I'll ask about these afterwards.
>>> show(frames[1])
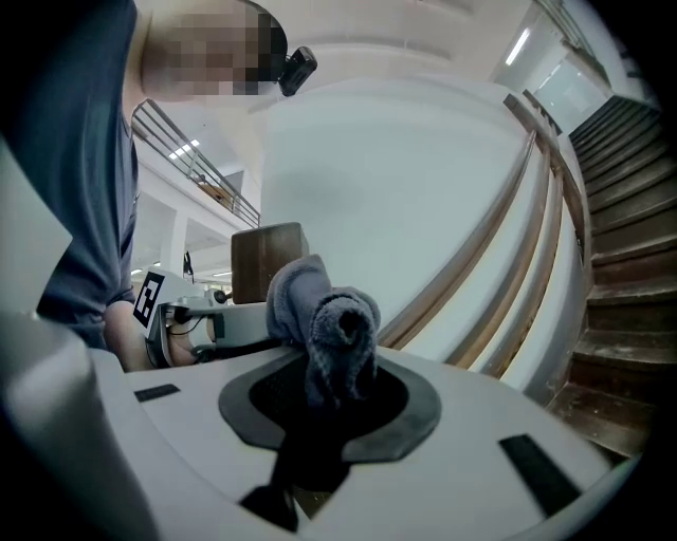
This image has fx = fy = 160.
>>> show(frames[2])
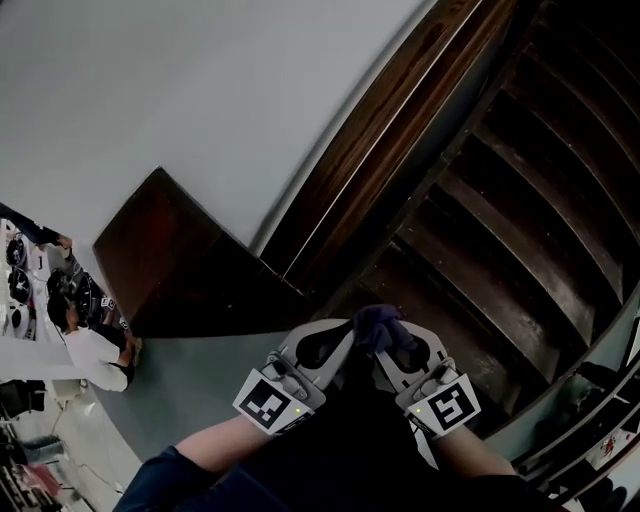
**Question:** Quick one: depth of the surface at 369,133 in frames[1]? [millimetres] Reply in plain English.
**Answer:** It's roughly 514 mm from the lens.

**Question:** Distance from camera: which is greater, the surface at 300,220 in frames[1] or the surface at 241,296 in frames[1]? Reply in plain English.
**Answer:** The surface at 300,220 in frames[1] is deeper.

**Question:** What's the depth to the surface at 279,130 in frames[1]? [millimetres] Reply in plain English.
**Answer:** Looks like 523 mm.

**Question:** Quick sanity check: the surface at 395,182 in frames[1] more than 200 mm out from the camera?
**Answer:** Yes.

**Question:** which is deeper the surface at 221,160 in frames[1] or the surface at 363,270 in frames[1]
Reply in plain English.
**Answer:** Farther: the surface at 221,160 in frames[1]

